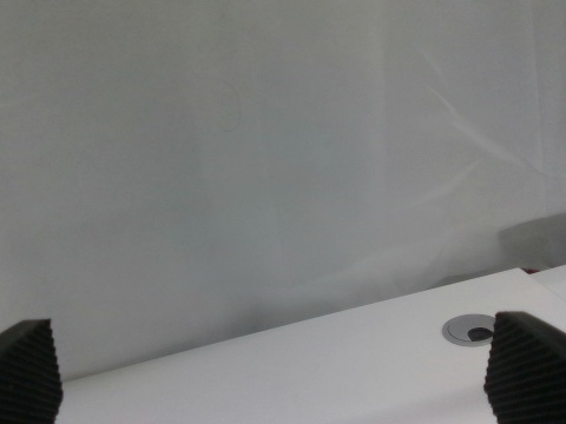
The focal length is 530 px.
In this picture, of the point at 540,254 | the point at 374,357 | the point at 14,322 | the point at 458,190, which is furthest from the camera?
the point at 540,254

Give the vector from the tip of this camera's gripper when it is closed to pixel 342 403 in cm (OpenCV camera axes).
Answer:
(5.2, 13.3, 34.6)

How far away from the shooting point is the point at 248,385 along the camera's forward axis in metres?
0.519

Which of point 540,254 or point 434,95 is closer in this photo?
point 434,95

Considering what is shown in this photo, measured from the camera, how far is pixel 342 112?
1.954ft

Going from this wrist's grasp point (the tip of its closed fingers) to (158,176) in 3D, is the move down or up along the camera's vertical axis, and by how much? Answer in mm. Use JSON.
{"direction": "up", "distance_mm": 71}

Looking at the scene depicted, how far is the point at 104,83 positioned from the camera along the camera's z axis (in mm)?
529

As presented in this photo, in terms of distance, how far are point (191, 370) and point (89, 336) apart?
129mm

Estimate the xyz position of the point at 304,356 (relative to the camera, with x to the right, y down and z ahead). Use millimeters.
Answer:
(22, 148, 548)

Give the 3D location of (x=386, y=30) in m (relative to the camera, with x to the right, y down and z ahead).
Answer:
(0.110, -0.196, 0.585)

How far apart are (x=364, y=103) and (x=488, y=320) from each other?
0.261 meters

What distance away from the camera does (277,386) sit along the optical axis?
0.507 m

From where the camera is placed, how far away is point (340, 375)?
506mm

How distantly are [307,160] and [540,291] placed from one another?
28.2 cm

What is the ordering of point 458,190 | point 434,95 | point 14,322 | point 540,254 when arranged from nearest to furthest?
point 14,322 < point 434,95 < point 458,190 < point 540,254

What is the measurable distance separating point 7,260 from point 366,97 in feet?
1.401

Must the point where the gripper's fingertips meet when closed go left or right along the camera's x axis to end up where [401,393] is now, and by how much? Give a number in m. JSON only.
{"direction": "right", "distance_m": 0.101}

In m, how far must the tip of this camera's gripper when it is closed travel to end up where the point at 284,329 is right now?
0.503

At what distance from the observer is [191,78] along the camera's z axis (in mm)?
546

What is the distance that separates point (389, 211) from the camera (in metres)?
0.644

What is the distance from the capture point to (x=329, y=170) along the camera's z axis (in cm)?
61.0

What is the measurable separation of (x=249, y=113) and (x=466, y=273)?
346mm

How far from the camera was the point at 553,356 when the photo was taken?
3.88 inches

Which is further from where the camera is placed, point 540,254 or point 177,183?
point 540,254

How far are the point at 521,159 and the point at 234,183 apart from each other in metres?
0.354

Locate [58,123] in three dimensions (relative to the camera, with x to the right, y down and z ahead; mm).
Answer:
(-228, -90, 529)

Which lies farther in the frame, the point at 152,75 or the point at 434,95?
the point at 434,95
